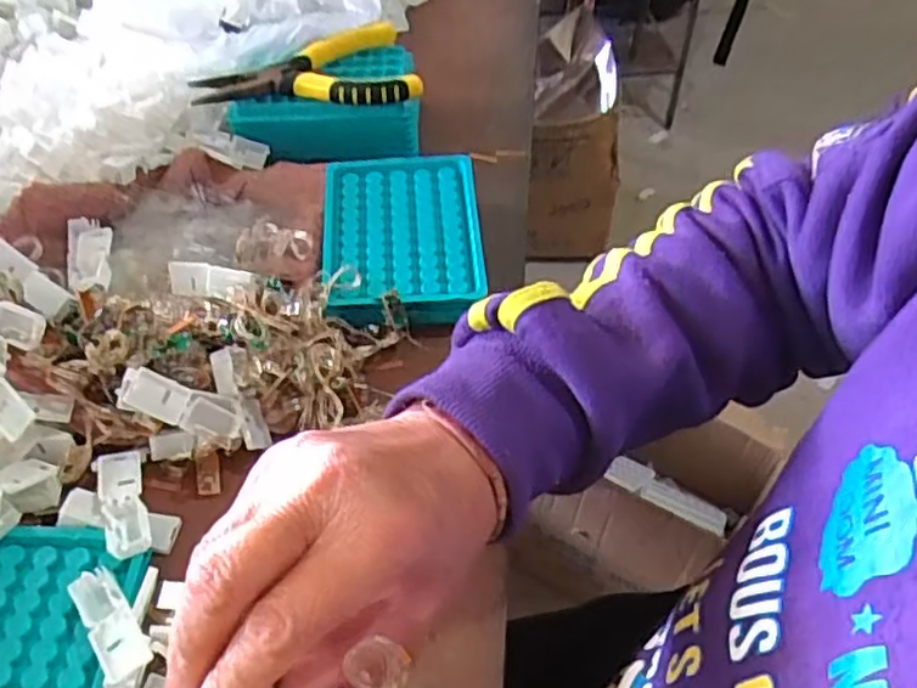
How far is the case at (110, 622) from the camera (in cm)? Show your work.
Edges: (86, 570), (132, 687)
True size ≈ 5.5 cm
Size in pixels = √((132 − 86)² + (687 − 570)²) = 126 px
Focal length ≈ 780 px
Distance from the camera = focal length × true size ÷ size in pixels = 780 × 5.5 ÷ 126 = 34.0 cm
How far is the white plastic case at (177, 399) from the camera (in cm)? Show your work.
Edges: (120, 383), (240, 427)
True size ≈ 6.3 cm
Size in pixels = √((240 − 120)² + (427 − 383)²) = 128 px
Distance from the camera = focal length × true size ÷ size in pixels = 780 × 6.3 ÷ 128 = 38.4 cm
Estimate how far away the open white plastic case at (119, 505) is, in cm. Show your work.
Edges: (116, 453), (129, 558)
True size ≈ 5.0 cm
Size in pixels = √((129 − 116)² + (558 − 453)²) = 106 px
Distance from the camera = focal length × true size ÷ size in pixels = 780 × 5.0 ÷ 106 = 36.8 cm
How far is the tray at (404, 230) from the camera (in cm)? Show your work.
Edges: (415, 157), (415, 326)
True size ≈ 10.5 cm
Size in pixels = 326 − 157 = 169 px
Distance from the camera = focal length × true size ÷ size in pixels = 780 × 10.5 ÷ 169 = 48.5 cm
